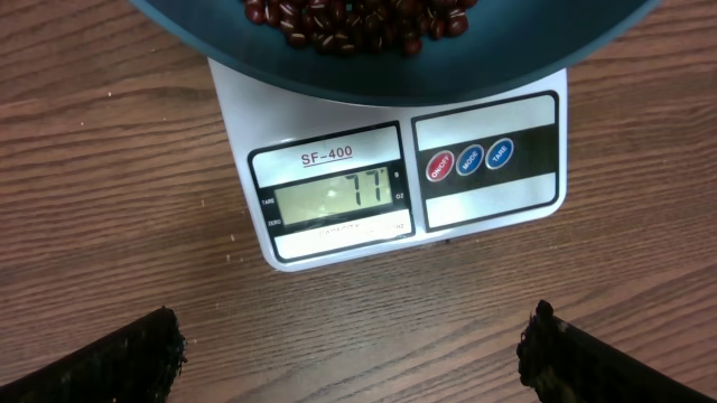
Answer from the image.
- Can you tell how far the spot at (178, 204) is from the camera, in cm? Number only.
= 18.3
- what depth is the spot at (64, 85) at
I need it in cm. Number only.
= 16.8
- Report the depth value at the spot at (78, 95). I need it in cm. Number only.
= 16.9
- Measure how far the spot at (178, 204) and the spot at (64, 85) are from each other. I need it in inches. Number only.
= 2.9
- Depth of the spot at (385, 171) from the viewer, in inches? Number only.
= 6.7
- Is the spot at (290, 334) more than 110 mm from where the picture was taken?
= Yes.
